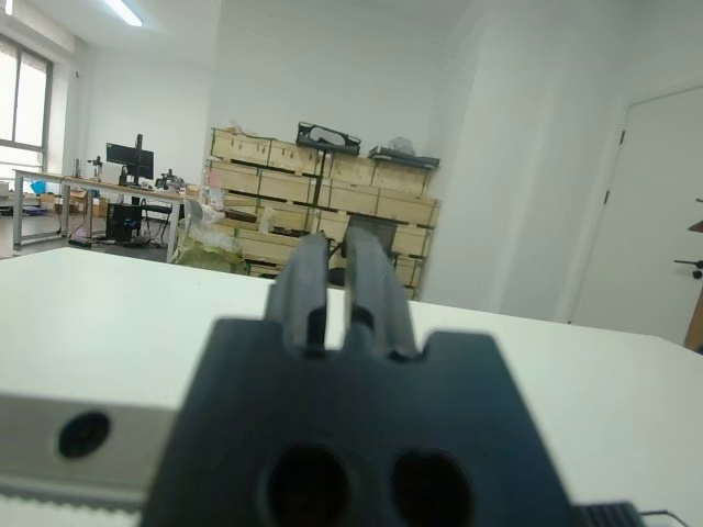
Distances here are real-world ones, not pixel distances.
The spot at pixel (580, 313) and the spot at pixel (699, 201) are 1.12 metres apart.
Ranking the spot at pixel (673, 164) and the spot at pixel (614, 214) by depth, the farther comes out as the spot at pixel (614, 214).
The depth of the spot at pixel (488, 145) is 2.80 metres.
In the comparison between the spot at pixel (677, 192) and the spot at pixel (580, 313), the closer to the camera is the spot at pixel (677, 192).
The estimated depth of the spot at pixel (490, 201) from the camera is 2.87 metres.
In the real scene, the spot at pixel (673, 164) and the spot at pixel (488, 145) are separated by 1.24 metres, point to point.
